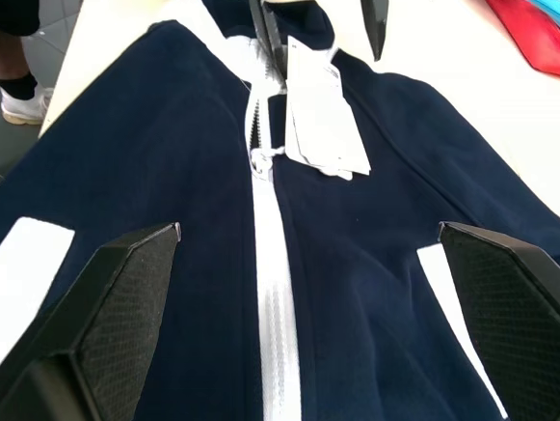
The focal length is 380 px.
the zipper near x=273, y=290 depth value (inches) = 6.6
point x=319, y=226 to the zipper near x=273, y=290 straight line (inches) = 2.0
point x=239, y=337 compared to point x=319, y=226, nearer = point x=239, y=337
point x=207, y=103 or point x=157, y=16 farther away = point x=157, y=16
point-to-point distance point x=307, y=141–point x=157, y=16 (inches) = 5.6
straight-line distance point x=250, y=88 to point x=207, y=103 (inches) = 1.6
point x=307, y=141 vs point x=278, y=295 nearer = point x=278, y=295
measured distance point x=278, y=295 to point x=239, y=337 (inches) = 1.0
